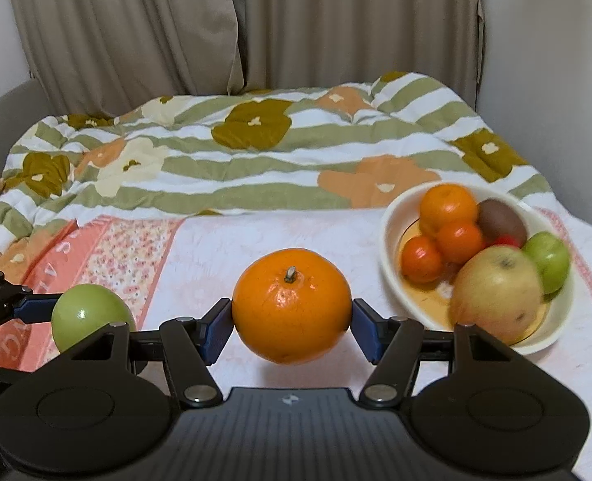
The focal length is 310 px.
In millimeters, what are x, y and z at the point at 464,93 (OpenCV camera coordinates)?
(768, -660, 1117)

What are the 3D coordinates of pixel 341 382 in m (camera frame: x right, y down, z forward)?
(0.032, 0.100, 0.198)

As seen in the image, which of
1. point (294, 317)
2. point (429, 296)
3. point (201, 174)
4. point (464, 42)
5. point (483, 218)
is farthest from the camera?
point (464, 42)

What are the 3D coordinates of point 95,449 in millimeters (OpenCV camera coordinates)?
(-34, 36, 35)

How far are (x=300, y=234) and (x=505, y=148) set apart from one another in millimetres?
735

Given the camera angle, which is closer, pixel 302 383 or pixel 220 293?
pixel 302 383

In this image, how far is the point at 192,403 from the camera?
55 mm

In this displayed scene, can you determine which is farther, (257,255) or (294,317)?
(257,255)

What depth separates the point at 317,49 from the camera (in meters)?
1.09

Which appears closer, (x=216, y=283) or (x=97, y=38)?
(x=216, y=283)

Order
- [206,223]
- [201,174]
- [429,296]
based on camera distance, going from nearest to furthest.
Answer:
[429,296] < [206,223] < [201,174]

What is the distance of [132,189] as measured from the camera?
2.376 ft

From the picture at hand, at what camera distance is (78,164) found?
867 millimetres

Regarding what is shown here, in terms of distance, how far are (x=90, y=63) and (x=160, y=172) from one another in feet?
3.06

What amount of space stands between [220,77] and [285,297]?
1.17 m

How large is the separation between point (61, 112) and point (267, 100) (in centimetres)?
121.6

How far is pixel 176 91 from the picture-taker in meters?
1.15

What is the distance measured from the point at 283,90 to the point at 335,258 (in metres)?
1.08

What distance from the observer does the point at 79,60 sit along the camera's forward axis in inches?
39.11

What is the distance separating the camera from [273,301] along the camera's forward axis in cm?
12.1

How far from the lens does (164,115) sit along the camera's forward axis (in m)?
1.08

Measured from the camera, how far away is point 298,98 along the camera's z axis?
3.516ft

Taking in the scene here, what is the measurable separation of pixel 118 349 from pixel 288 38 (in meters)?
1.28
